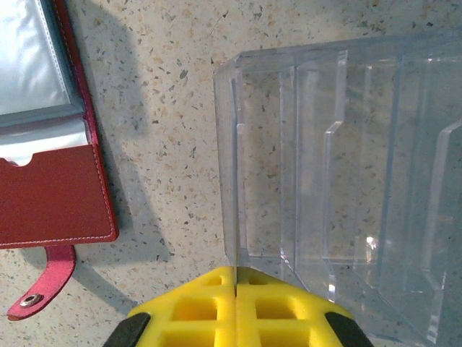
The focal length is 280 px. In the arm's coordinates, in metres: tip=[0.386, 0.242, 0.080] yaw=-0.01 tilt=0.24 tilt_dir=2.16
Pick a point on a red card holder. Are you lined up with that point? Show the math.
Red card holder: pixel (56, 205)
Going straight down, the gripper lands at: (251, 208)
Error right in the picture ≈ -0.117 m
Error up in the picture ≈ -0.002 m
Picture right, in the arm's axes = (cos(yaw), sin(yaw)) = (cos(-0.01), sin(-0.01)) = (1.000, -0.010)
Picture up, in the arm's axes = (-sin(yaw), cos(yaw)) = (0.010, 1.000)
Move = error right × picture right + error up × picture up = -0.117 × (1.000, -0.010) + (-0.002) × (0.010, 1.000) = (-0.117, -0.001) m
Target = tip + move = (0.386, 0.242) + (-0.117, -0.001) = (0.269, 0.241) m
Length of the move = √((-0.117)² + (-0.001)²) = 0.117 m
Lined up (within 0.02 m)? 0.117 ≥ 0.02, so no
